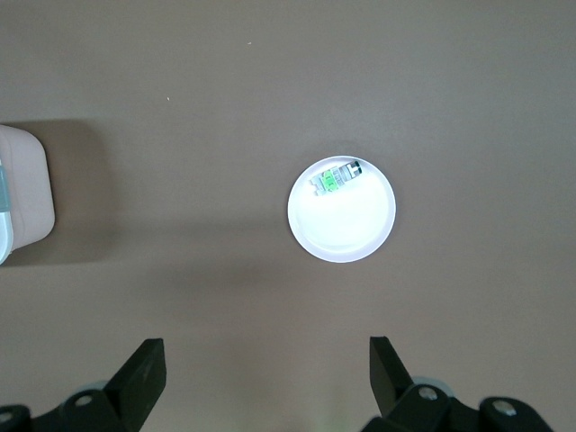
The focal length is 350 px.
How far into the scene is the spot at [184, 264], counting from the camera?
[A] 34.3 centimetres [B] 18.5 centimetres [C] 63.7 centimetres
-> C
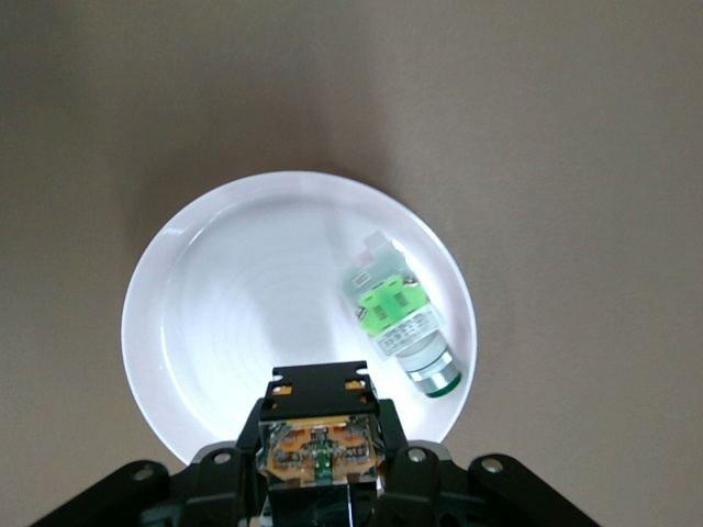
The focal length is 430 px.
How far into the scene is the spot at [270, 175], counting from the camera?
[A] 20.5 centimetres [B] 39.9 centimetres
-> A
